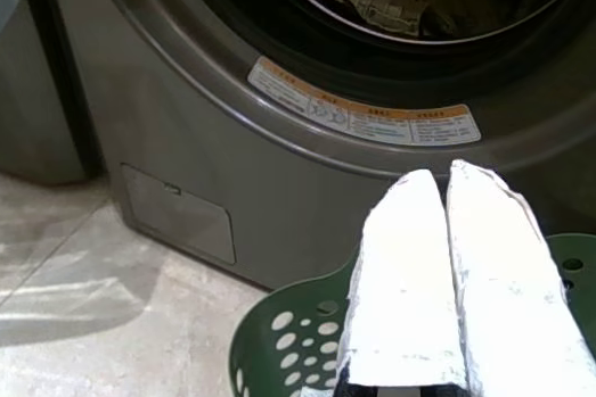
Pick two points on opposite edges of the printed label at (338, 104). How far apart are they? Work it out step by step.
Real size ≈ 24.5 cm
Edge pixels: (251, 83), (479, 138)
Size in the image = √((479 - 251)² + (138 - 83)²) = 235 px
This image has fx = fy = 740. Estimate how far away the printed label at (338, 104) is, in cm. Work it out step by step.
Distance from the camera = focal length · real size / size in the image = 740 · 24.5 / 235 = 77.1 cm
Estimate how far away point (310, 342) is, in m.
0.672
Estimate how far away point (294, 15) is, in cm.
78.2
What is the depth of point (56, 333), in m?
0.925
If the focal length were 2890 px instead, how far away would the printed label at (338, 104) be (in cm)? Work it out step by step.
Distance from the camera = focal length · real size / size in the image = 2890 · 24.5 / 235 = 301.3 cm
